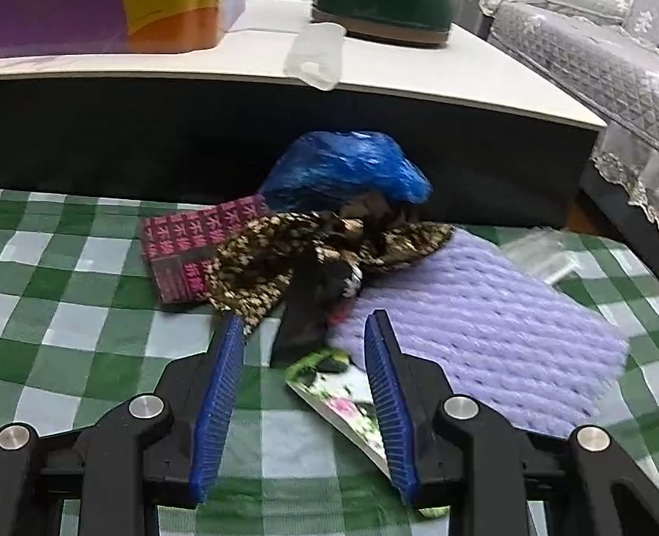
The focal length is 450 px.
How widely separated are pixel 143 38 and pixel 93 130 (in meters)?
0.071

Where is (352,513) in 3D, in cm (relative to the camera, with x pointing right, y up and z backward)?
(1.0, -10.1, -16.4)

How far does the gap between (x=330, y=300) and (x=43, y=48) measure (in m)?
0.269

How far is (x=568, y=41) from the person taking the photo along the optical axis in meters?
0.985

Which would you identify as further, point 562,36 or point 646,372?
point 562,36

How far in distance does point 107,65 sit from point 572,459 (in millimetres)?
297

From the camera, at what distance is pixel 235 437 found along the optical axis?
0.184m

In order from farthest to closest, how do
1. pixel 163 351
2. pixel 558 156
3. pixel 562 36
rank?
pixel 562 36 > pixel 558 156 > pixel 163 351

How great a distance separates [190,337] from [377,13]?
0.306 meters

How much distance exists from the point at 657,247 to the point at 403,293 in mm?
821

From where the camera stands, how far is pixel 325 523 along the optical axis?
160 millimetres

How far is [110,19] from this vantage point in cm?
24.1

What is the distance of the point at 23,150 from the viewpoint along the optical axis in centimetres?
25.8

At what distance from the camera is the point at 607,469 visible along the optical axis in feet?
0.204

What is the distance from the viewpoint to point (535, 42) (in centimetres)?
115.5

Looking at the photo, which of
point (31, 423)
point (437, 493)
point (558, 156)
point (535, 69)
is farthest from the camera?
point (535, 69)

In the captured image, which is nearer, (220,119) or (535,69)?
(220,119)

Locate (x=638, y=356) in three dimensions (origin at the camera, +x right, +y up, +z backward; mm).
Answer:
(204, -65, -244)

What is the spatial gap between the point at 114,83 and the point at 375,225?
180 mm

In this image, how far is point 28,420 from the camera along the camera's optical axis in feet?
0.539

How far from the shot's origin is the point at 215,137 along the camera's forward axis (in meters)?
0.268

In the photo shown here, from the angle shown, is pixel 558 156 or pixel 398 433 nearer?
pixel 398 433

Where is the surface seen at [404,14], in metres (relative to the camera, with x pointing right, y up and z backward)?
(0.068, 0.219, -0.346)
